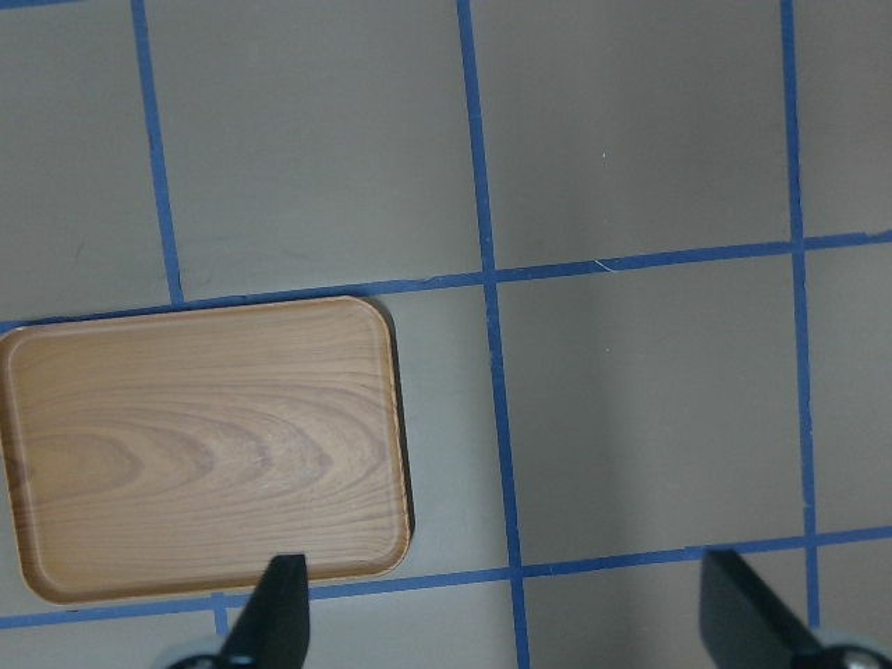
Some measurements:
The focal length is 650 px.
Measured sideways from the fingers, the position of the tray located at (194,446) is 22 centimeters to the left.
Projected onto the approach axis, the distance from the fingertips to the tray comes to 35 centimeters.
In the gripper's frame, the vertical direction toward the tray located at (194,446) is down.
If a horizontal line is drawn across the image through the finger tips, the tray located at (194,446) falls above it.
